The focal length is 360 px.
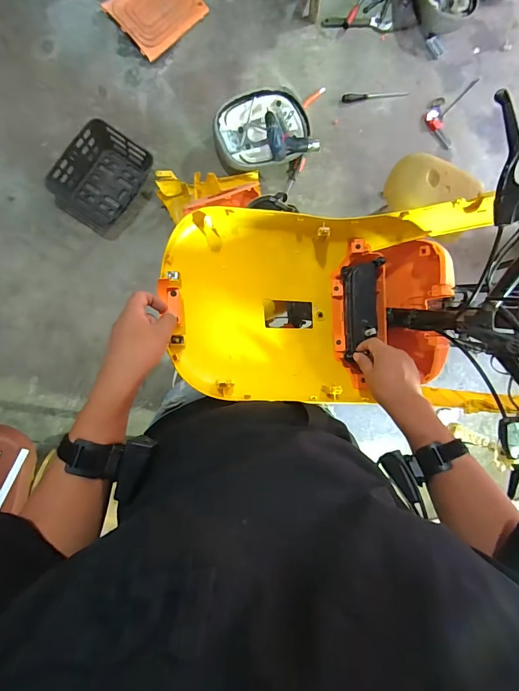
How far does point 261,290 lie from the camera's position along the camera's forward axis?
610 mm

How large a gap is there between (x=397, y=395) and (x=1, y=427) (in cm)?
93.2

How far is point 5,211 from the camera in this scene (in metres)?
1.266

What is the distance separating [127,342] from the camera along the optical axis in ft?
1.403

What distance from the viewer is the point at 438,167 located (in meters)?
1.206

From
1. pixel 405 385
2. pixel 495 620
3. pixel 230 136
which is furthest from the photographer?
pixel 230 136

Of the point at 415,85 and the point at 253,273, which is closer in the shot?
the point at 253,273

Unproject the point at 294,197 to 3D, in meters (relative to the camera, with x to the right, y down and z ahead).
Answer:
(0.140, -0.598, 1.439)

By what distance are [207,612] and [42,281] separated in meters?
1.379

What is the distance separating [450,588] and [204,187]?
1393 millimetres

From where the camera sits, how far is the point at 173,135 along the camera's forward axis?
139.0 centimetres

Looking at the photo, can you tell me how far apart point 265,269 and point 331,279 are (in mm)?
138

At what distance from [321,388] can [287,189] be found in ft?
3.531

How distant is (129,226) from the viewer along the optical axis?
134.7 cm

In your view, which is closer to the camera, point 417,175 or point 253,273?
point 253,273

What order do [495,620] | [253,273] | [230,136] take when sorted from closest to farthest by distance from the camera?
1. [495,620]
2. [253,273]
3. [230,136]

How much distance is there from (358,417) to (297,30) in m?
1.603

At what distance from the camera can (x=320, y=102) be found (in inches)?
57.00

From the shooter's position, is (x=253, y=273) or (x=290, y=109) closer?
(x=253, y=273)

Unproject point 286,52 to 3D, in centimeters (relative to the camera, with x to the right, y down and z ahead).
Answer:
(10.4, -113.7, 138.3)

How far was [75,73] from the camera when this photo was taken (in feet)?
4.323

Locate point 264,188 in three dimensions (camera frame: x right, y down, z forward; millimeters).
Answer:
(20, -626, 1420)

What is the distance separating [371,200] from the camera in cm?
147.5
